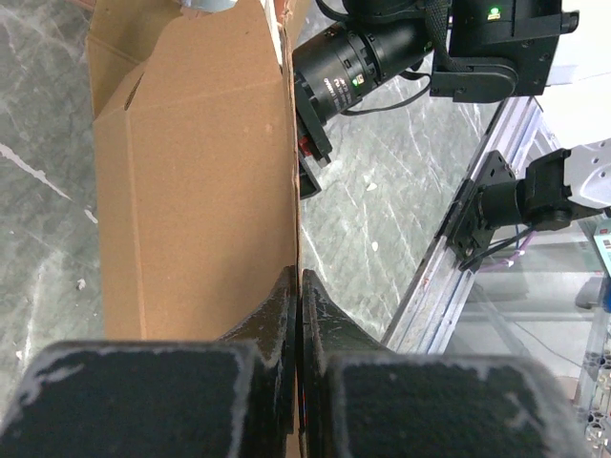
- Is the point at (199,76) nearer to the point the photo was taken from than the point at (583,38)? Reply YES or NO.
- YES
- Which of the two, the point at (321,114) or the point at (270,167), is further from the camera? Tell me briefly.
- The more distant is the point at (321,114).
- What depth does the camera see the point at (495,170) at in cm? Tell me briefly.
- About 57.6 cm.
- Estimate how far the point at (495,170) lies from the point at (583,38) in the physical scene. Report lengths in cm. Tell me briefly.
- 38.8 cm or so.
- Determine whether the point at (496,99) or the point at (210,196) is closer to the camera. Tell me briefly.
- Should be the point at (210,196).
